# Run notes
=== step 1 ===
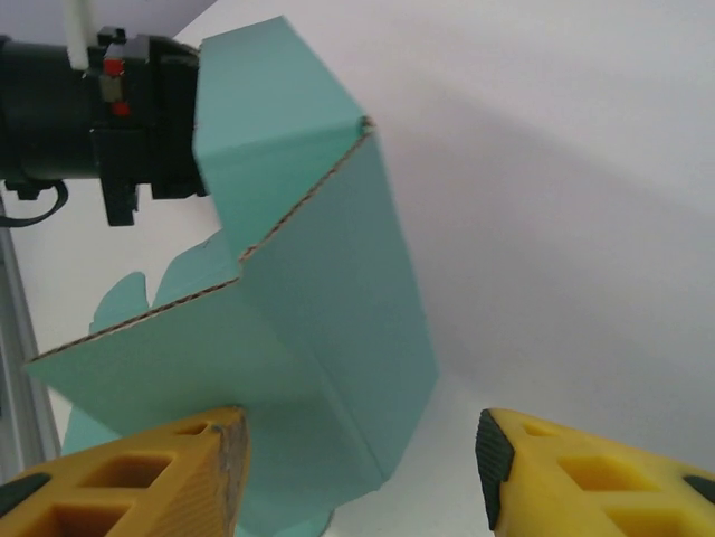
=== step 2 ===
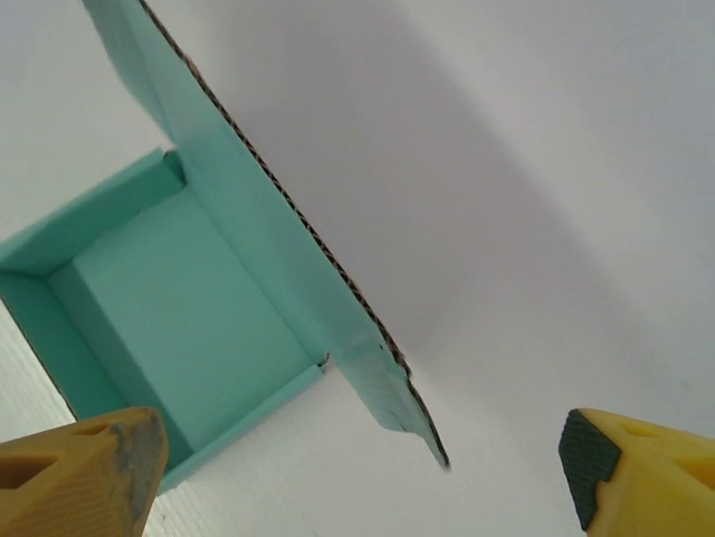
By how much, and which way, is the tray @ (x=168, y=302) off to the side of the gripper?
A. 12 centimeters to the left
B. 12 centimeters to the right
A. 12 centimeters to the left
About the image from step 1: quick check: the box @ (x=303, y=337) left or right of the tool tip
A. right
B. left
B. left
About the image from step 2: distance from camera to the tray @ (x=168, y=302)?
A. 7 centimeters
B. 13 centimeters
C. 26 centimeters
C. 26 centimeters
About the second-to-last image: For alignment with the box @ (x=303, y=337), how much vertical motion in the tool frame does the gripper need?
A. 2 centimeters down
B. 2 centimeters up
B. 2 centimeters up
